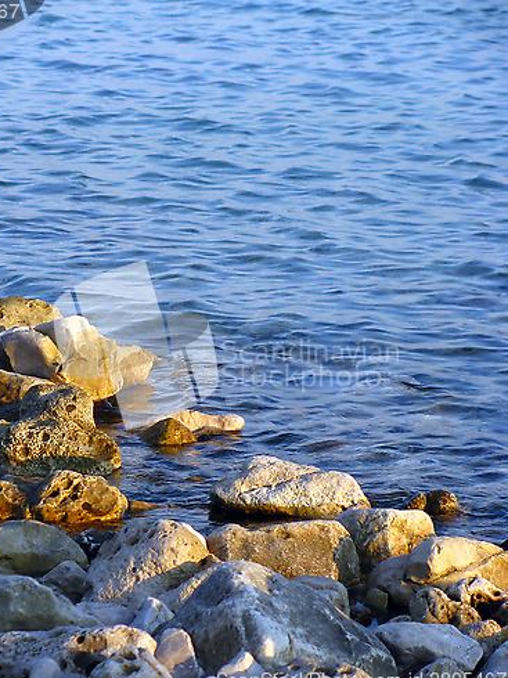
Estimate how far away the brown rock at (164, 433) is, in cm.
1178.9
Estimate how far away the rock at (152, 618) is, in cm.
708.6
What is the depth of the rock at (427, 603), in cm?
777.0
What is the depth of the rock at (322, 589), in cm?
784.8
